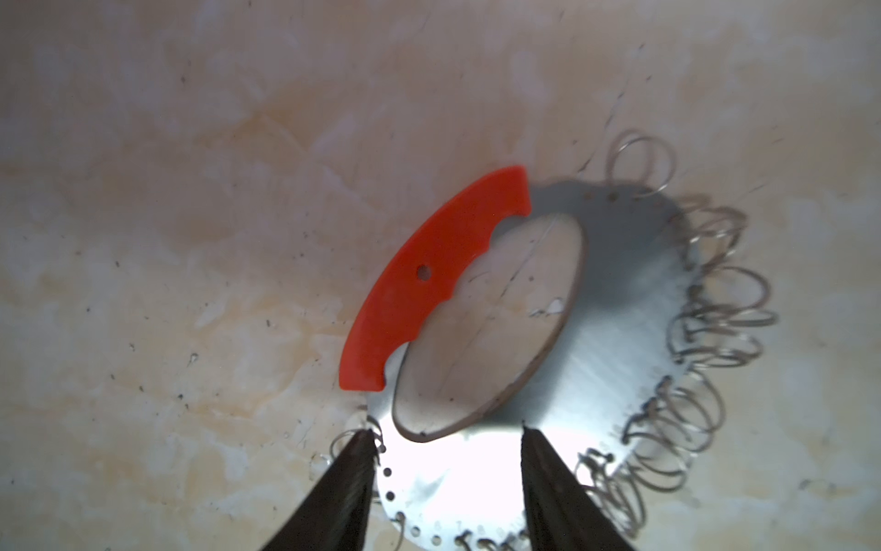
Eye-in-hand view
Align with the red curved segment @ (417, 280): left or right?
Left.
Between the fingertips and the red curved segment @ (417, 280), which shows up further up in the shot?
The red curved segment @ (417, 280).
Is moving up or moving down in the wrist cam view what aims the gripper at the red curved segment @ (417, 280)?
Up.
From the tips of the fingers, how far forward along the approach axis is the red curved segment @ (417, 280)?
About 61mm.
